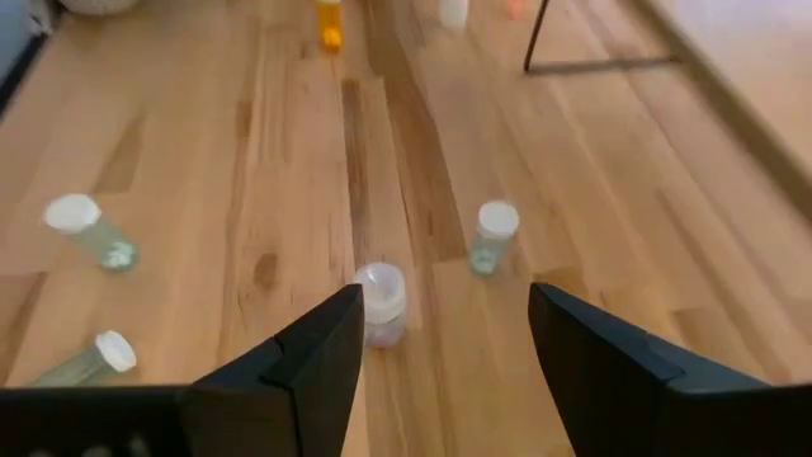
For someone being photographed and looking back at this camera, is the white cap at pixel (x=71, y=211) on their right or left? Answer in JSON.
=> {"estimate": "right"}
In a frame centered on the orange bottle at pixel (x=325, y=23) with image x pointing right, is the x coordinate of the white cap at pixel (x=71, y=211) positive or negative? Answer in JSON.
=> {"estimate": "negative"}
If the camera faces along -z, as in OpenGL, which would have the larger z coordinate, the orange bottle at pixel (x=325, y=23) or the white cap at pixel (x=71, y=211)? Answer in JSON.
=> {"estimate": "the white cap"}
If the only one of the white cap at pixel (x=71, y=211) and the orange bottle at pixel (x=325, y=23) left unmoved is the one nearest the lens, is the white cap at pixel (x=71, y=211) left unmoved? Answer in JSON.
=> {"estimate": "yes"}
